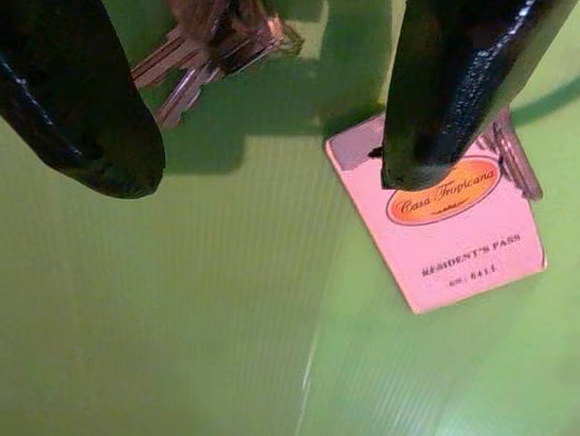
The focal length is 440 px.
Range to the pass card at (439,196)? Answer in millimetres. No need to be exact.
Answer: Estimated at 150mm.
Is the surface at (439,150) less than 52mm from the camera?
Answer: Nope.
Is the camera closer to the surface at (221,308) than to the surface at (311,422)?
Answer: Yep.
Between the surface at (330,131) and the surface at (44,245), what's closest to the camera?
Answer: The surface at (330,131) is in front.
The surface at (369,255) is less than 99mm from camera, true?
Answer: Nope.
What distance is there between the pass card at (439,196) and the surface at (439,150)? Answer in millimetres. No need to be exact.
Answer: approx 80mm
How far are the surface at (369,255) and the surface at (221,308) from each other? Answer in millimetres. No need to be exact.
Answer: I get 67mm.
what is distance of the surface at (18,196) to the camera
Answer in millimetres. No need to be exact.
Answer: About 163mm.
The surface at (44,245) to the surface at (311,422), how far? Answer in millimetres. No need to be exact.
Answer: Straight line: 153mm.
